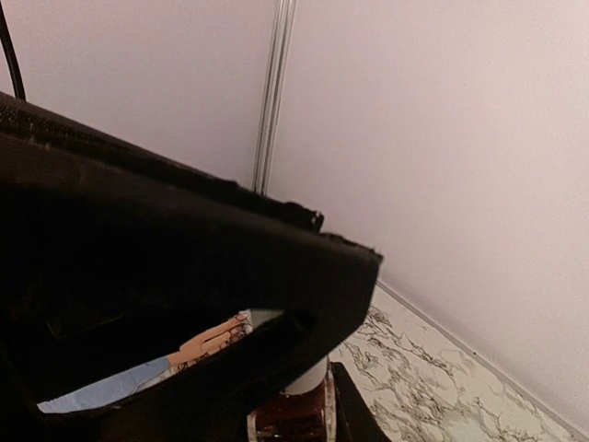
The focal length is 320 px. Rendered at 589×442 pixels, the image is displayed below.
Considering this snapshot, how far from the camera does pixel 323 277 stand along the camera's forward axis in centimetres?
4.6

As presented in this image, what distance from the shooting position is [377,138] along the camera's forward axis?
56.4 cm

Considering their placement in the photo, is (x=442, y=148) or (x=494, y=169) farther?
(x=442, y=148)

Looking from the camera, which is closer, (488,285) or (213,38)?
(488,285)

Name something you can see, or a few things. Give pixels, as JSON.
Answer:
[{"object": "dark glass bottle", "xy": [292, 417]}]

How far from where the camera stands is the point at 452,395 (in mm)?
403

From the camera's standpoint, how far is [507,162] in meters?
0.396

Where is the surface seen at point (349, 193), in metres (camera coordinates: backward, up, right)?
(-0.647, 0.051, 0.131)

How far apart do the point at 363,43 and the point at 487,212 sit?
0.375 m

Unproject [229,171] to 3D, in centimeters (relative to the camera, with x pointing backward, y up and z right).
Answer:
(-77.2, 11.6, -13.9)

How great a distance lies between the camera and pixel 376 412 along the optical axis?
37.7 cm

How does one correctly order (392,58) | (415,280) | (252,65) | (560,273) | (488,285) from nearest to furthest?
1. (560,273)
2. (488,285)
3. (392,58)
4. (415,280)
5. (252,65)

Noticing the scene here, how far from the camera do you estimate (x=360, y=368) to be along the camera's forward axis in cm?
43.9

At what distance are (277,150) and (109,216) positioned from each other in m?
0.774

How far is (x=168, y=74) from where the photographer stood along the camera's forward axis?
54.6 cm

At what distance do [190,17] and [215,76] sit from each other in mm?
143

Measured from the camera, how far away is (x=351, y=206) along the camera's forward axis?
25.67 inches

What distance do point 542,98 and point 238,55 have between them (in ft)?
1.928
